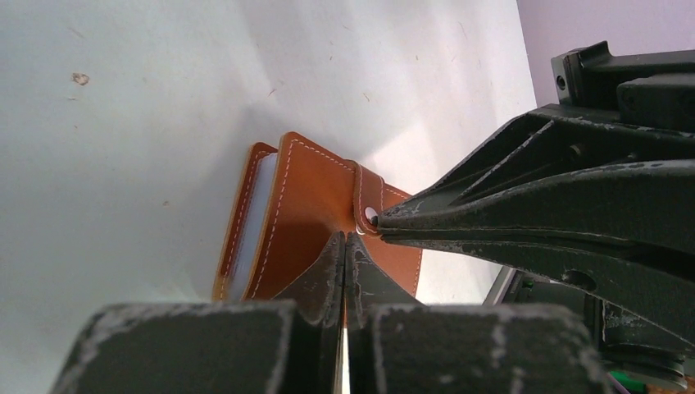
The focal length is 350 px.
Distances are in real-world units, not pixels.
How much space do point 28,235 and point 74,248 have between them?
0.01 m

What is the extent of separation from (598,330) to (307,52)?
334mm

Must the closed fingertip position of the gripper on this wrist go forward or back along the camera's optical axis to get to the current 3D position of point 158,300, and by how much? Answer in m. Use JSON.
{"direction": "back", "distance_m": 0.027}

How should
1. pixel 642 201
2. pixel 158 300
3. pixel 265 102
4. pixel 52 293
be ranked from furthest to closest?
pixel 265 102 > pixel 158 300 > pixel 52 293 > pixel 642 201

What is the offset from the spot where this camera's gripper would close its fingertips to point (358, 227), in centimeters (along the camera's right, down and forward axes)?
(0.6, -0.5, 0.7)

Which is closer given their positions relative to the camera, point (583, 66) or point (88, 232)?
point (88, 232)

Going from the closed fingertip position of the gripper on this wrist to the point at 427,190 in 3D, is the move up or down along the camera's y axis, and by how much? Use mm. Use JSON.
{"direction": "up", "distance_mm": 21}

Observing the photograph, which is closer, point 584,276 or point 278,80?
point 584,276

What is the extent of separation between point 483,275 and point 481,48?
22.6 centimetres

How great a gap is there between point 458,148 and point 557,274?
208 mm

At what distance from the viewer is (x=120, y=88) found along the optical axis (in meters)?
0.12

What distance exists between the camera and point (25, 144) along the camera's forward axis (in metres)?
0.10

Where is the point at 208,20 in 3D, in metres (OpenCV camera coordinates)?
(-0.057, -0.072, 0.142)

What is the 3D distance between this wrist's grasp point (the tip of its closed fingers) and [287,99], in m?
0.07

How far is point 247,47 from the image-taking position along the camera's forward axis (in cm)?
15.5

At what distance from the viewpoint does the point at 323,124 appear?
0.19 metres

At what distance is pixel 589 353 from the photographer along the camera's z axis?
0.102 ft

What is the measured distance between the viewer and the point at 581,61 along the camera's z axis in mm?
129

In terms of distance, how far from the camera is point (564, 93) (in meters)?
0.14

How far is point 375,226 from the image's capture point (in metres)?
0.16

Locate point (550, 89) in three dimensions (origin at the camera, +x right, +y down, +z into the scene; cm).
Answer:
(30.6, -16.6, 53.1)

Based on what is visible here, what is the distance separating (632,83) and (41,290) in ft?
0.58

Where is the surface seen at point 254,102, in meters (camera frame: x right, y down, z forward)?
(-0.042, -0.043, 0.157)

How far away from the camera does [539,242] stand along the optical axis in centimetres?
11.0

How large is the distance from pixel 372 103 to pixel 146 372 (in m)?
0.20

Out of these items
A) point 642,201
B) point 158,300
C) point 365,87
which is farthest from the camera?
point 365,87

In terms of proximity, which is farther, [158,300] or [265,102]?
[265,102]
